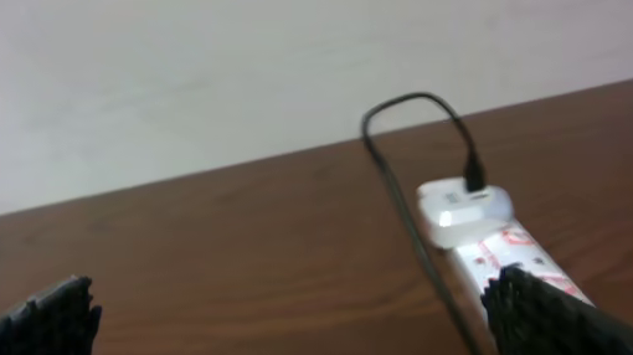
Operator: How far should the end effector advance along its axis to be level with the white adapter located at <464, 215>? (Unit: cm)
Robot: 20.9
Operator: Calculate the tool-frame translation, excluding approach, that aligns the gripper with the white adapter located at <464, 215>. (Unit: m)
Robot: right 0.148, down 0.102
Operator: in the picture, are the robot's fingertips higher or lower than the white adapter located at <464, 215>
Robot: lower
